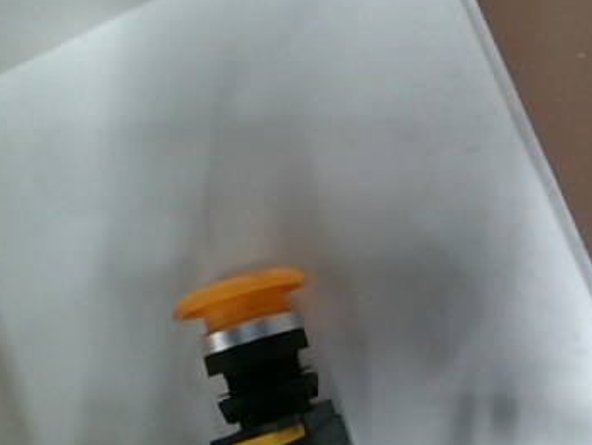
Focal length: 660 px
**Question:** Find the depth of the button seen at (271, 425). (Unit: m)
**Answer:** 0.170 meters

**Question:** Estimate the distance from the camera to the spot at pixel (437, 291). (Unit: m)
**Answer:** 0.194 meters

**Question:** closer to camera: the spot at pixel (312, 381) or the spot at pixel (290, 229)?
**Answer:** the spot at pixel (312, 381)

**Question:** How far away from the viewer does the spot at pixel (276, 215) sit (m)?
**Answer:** 0.212 meters

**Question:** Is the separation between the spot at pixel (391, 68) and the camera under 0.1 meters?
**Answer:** no

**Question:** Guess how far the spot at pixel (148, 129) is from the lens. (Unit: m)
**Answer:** 0.228 meters

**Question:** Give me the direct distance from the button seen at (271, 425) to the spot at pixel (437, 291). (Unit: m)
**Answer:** 0.063 meters

